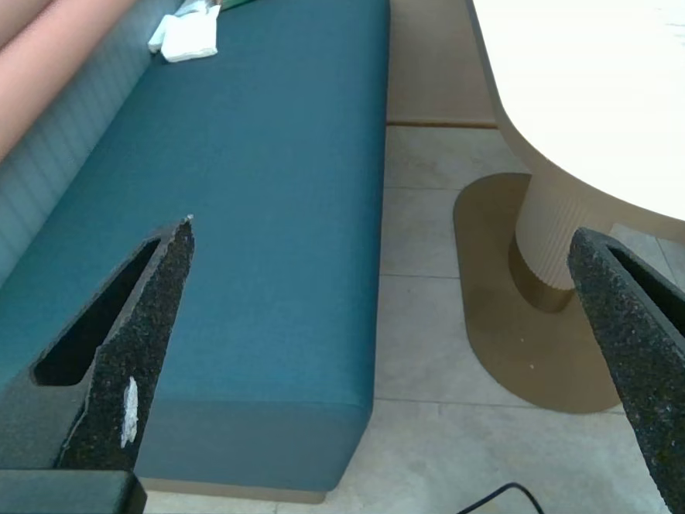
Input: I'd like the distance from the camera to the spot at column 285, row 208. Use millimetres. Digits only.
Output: 725
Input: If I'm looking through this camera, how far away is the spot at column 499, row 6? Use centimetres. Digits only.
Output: 54
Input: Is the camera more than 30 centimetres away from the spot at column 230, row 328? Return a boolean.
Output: true
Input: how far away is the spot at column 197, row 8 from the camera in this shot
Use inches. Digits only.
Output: 47
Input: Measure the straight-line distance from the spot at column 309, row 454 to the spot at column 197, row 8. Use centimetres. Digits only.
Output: 104
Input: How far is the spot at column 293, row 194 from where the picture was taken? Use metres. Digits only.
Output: 0.74
